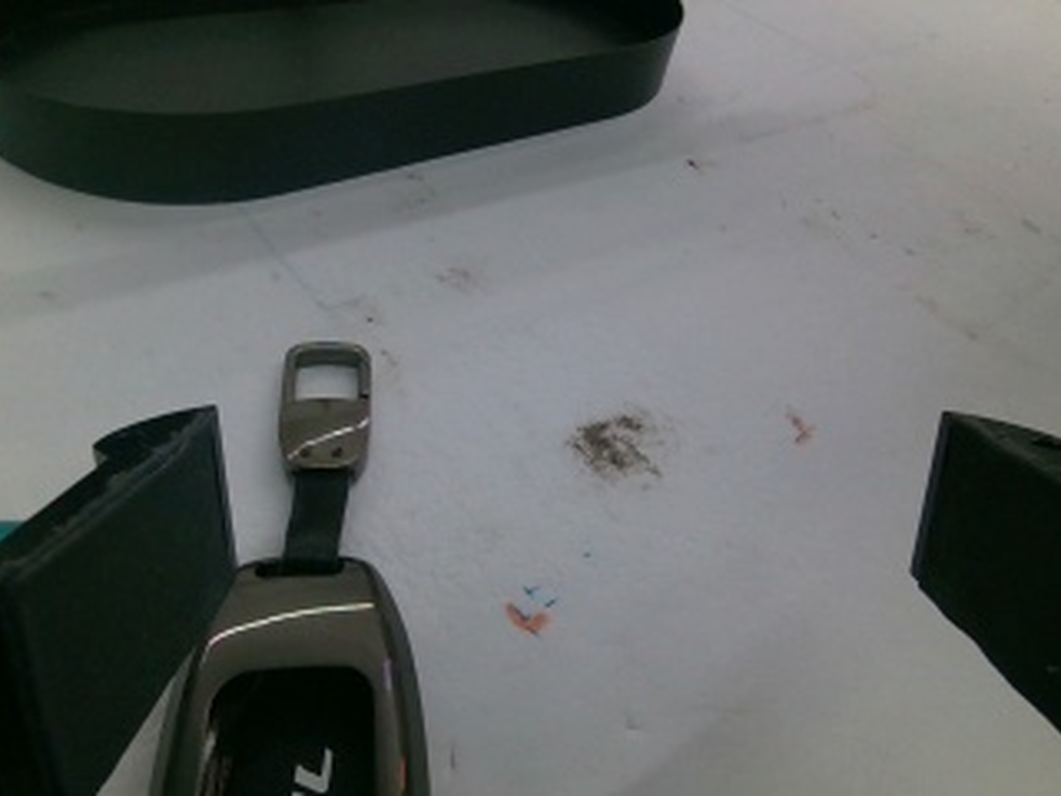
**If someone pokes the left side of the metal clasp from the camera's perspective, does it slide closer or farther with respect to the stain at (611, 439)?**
closer

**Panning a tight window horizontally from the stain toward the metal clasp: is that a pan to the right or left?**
left

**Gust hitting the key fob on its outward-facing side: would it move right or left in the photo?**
right

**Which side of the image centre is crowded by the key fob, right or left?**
left

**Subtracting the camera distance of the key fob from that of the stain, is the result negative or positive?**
positive

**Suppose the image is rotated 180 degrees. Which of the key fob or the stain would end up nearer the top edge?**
the key fob

